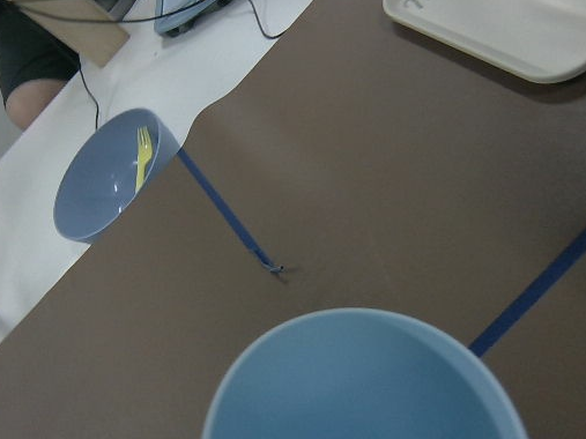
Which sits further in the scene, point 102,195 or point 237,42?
point 237,42

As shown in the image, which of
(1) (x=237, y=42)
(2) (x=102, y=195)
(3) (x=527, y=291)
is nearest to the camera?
(3) (x=527, y=291)

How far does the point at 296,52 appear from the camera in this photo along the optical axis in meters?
0.533

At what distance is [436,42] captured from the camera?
44.1cm

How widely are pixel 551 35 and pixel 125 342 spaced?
0.408 metres

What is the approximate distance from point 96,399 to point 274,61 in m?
0.353

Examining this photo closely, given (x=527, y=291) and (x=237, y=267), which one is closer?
(x=527, y=291)

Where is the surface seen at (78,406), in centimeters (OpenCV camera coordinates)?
(-18.2, 15.8, 46.0)

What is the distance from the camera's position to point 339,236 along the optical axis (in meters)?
0.407

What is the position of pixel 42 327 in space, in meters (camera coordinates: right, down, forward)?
(-0.245, 0.106, 0.535)

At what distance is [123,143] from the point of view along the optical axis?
69.9cm

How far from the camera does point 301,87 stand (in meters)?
0.511

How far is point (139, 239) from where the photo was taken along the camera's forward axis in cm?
50.7

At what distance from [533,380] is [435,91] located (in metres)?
0.232

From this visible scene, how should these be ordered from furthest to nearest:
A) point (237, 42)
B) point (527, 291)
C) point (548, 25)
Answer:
1. point (237, 42)
2. point (548, 25)
3. point (527, 291)

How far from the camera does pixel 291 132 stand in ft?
1.605

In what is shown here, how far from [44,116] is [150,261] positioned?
2.046ft

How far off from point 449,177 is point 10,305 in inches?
25.79

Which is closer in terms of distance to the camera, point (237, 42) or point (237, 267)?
point (237, 267)

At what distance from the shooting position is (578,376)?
0.923ft

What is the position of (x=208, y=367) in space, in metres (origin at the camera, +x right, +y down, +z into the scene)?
(-0.062, 0.109, 0.395)

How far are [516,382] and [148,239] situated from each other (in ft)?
1.109

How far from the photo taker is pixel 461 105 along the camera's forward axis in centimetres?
40.1
